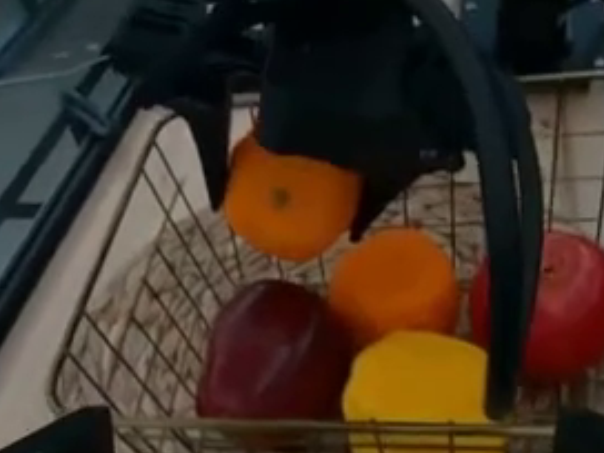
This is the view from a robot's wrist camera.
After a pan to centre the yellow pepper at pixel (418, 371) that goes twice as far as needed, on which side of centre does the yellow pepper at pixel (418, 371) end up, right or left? Left.
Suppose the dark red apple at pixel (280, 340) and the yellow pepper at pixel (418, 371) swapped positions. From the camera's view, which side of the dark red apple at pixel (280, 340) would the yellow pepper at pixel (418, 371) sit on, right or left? Left.
